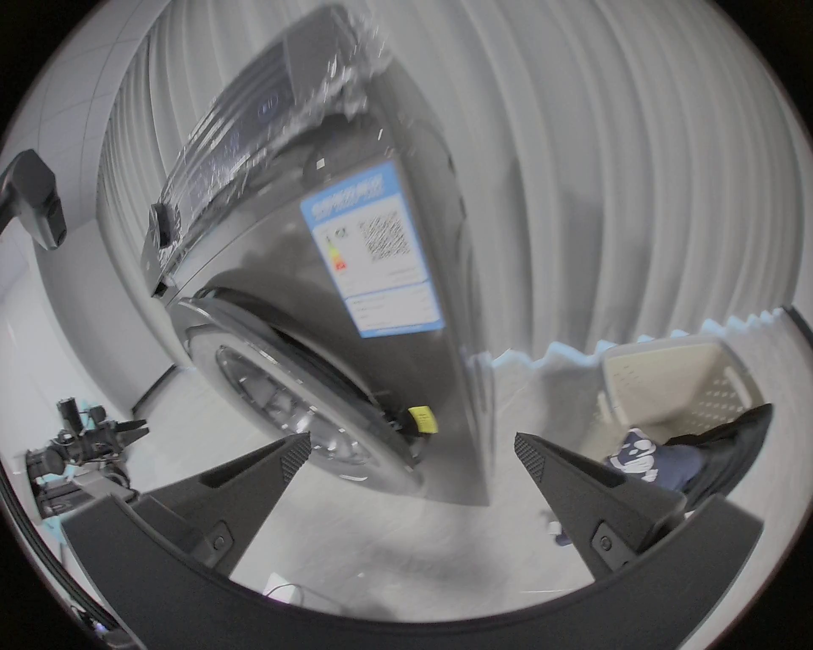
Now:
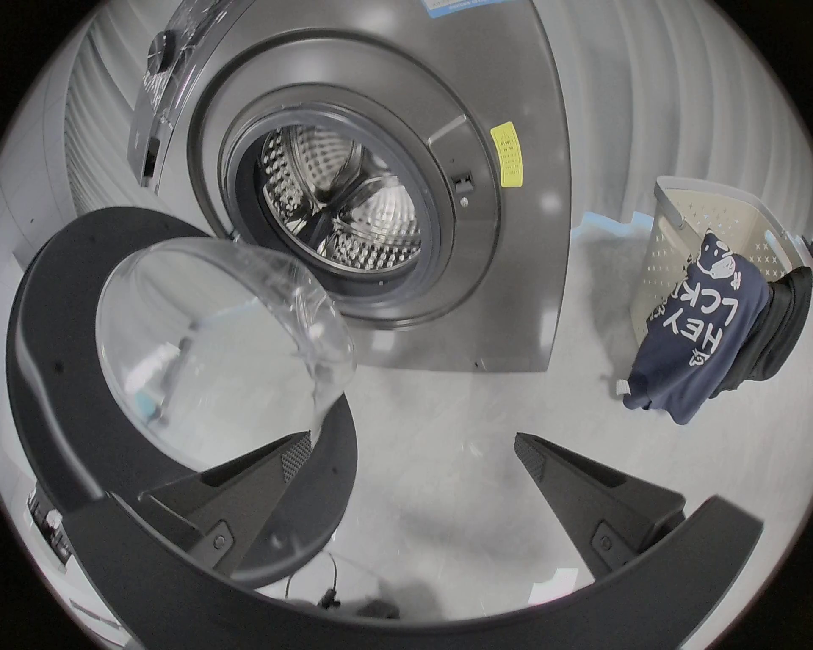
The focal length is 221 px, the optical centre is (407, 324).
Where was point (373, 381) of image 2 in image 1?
[337, 490]
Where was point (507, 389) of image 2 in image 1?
[454, 518]
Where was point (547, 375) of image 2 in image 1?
[490, 510]
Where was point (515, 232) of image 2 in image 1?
[436, 448]
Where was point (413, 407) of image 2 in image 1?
[368, 521]
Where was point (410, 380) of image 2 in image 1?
[369, 496]
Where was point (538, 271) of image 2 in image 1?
[459, 465]
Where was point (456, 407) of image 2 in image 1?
[406, 528]
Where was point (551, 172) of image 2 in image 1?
[459, 429]
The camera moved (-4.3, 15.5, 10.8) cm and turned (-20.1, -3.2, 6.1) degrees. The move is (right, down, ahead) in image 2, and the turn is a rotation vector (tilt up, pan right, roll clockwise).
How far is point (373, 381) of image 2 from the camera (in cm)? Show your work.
In image 1: (337, 490)
Lens distortion: too large to triangulate
Depth ≈ 68.7 cm
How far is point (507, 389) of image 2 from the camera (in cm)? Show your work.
In image 1: (454, 518)
Lens distortion: too large to triangulate
Depth ≈ 49.7 cm
